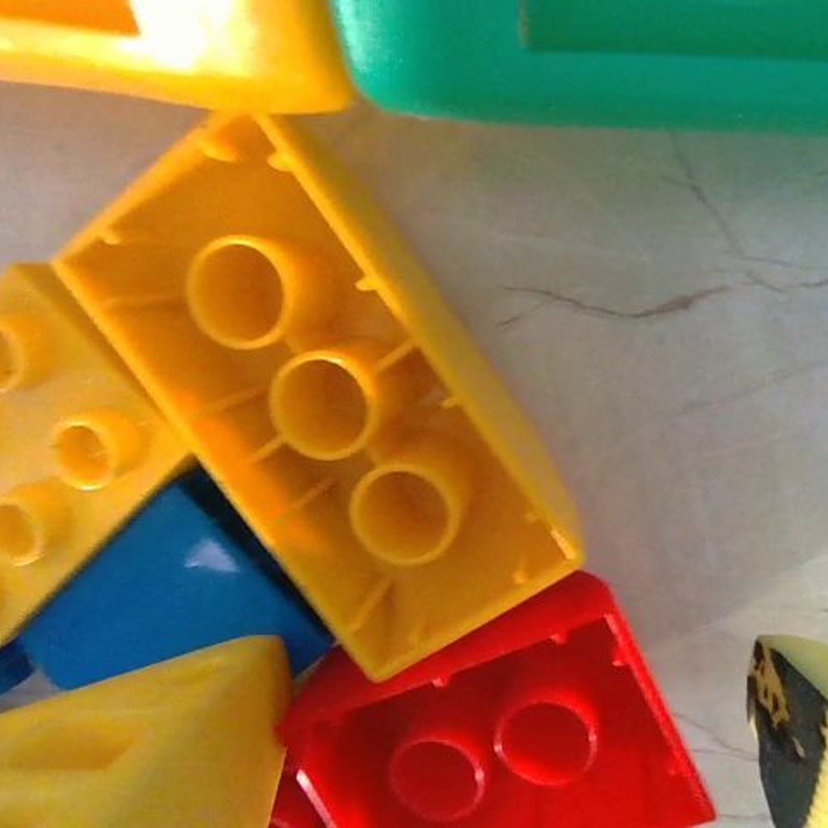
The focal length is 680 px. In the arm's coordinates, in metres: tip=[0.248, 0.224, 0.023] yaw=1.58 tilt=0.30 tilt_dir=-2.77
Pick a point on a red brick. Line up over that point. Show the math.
Red brick: at (501, 733)
Going straight down, the gripper lands at: (518, 671)
Offset right in the image ≈ -0.001 m
Offset up in the image ≈ -0.003 m
Image right, in the arm's axes = (cos(yaw), sin(yaw)) = (cos(1.58), sin(1.58)) = (-0.009, 1.000)
Image up, in the arm's axes = (-sin(yaw), cos(yaw)) = (-1.000, -0.009)
Move = offset right * image right + offset up * image up = -0.001 * (-0.009, 1.000) + (-0.003) * (-1.000, -0.009) = (0.003, -0.001) m
Target = tip + move = (0.248, 0.224) + (0.003, -0.001) = (0.251, 0.223) m
Length of the move = sqrt(0.003^2 + (-0.001)^2) = 0.003 m
Already lined up (within 0.02 m)? 0.003 < 0.02, so yes
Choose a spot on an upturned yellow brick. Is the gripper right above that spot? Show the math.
Upturned yellow brick: at (318, 397)
Going straight down, the gripper lands at: (518, 671)
Offset right in the image ≈ -0.023 m
Offset up in the image ≈ 0.039 m
Image right, in the arm's axes = (cos(yaw), sin(yaw)) = (cos(1.58), sin(1.58)) = (-0.009, 1.000)
Image up, in the arm's axes = (-sin(yaw), cos(yaw)) = (-1.000, -0.009)
Move = offset right * image right + offset up * image up = -0.023 * (-0.009, 1.000) + 0.039 * (-1.000, -0.009) = (-0.039, -0.023) m
Target = tip + move = (0.248, 0.224) + (-0.039, -0.023) = (0.209, 0.201) m
Length of the move = sqrt((-0.039)^2 + (-0.023)^2) = 0.045 m
Lined up (within 0.02 m)? 0.045 >= 0.02, so no
